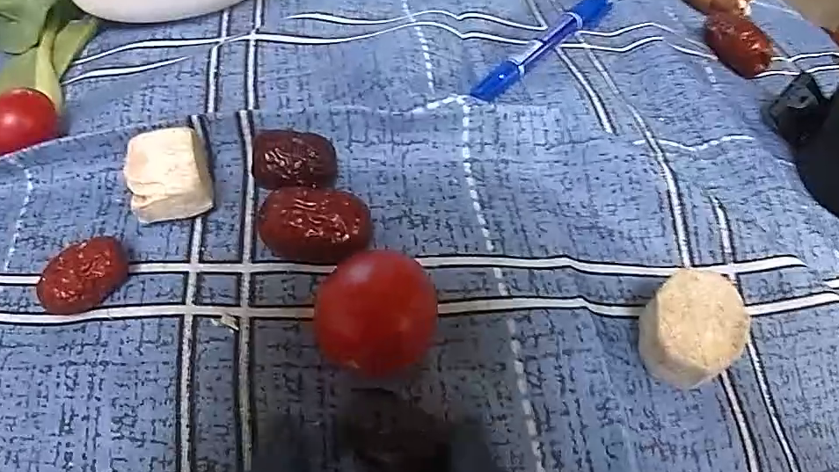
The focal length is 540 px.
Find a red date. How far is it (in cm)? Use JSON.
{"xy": [313, 226], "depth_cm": 14.4}
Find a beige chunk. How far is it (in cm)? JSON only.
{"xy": [694, 329], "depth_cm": 12.3}
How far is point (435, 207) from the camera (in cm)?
16.5
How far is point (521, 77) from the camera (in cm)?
20.5
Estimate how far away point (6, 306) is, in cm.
14.0
